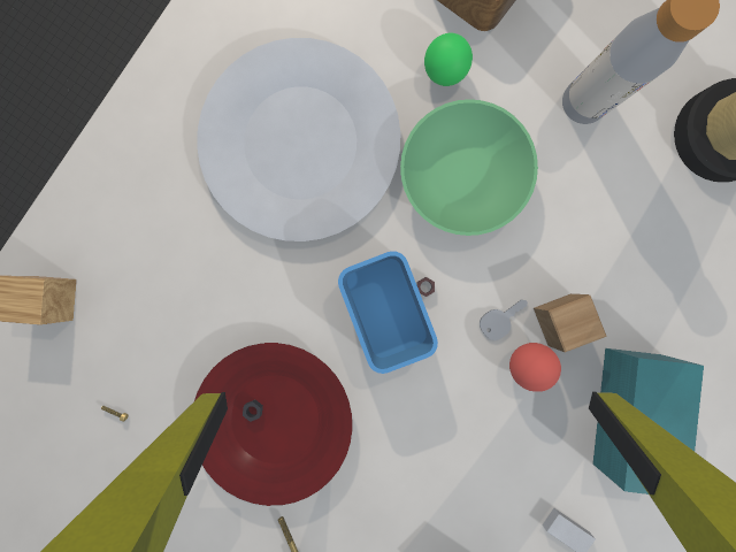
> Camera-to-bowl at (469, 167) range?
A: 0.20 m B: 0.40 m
B
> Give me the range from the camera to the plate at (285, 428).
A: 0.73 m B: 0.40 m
B
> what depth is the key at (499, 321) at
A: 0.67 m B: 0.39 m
B
